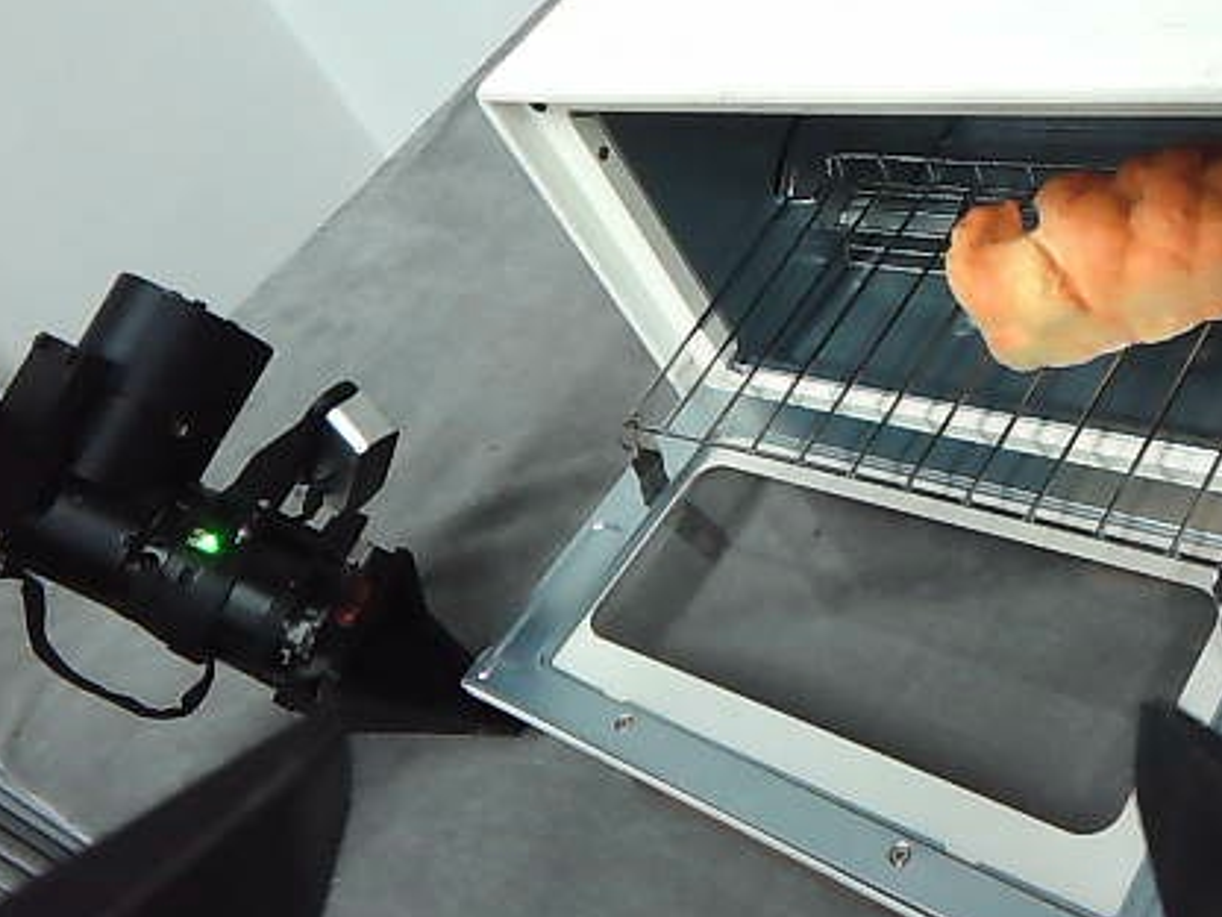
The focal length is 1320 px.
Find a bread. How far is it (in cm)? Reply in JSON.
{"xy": [1176, 242], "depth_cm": 39.6}
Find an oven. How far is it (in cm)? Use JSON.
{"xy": [870, 609], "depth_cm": 50.7}
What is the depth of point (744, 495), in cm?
58.2
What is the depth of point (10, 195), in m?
1.417
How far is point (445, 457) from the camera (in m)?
0.699
